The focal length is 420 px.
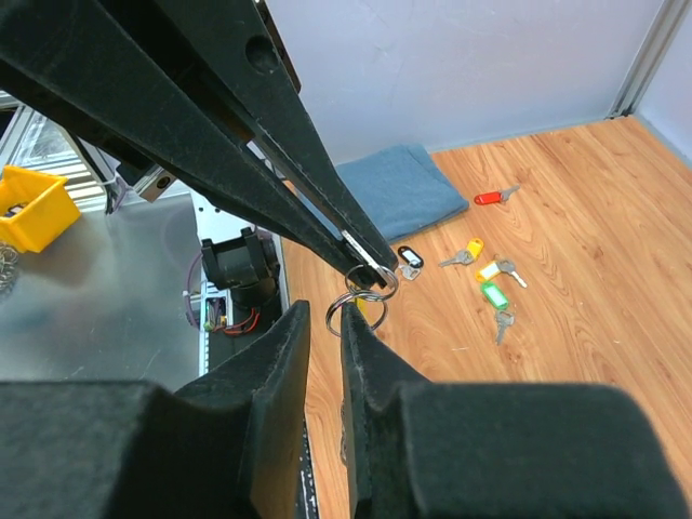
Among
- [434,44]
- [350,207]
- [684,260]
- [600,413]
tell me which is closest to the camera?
[600,413]

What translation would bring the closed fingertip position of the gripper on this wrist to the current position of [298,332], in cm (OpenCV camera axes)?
(-0.6, 0.1, -3.2)

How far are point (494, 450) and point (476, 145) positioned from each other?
2.739 ft

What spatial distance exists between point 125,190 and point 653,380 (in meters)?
0.88

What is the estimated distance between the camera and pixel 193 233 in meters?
0.71

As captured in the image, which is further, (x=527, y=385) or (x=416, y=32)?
(x=416, y=32)

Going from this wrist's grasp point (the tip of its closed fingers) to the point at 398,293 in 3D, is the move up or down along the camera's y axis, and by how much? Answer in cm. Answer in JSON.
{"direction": "down", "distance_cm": 3.3}

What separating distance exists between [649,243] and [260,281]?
57.9 cm

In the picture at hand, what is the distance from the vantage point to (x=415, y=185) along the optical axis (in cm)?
71.0

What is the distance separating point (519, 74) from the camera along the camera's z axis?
762 millimetres

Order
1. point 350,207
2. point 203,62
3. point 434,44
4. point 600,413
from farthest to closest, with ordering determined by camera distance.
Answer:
point 434,44 → point 350,207 → point 203,62 → point 600,413

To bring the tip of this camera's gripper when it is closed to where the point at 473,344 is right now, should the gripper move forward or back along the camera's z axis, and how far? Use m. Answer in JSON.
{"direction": "forward", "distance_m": 0.404}

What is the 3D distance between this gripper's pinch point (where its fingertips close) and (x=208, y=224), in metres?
0.37

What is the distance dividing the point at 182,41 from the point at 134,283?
0.64 m

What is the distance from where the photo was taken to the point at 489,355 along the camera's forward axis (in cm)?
54.2

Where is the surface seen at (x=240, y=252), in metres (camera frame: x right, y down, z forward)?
(-0.120, -0.005, 0.494)

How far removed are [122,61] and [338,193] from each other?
6.5cm

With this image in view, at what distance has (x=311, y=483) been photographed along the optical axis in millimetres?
467

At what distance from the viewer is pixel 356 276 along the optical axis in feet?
0.47

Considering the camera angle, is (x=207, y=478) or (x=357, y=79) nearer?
(x=207, y=478)

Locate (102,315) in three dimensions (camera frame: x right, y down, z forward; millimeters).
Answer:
(-360, 87, 625)

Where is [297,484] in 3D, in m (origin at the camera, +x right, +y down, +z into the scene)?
(-0.050, 0.255, 0.467)

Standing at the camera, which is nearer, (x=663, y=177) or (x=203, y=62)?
(x=203, y=62)

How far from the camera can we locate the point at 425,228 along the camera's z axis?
678 mm

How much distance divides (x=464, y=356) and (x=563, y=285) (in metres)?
0.19

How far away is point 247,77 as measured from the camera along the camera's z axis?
0.355 ft

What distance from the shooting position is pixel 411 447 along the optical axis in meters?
0.04
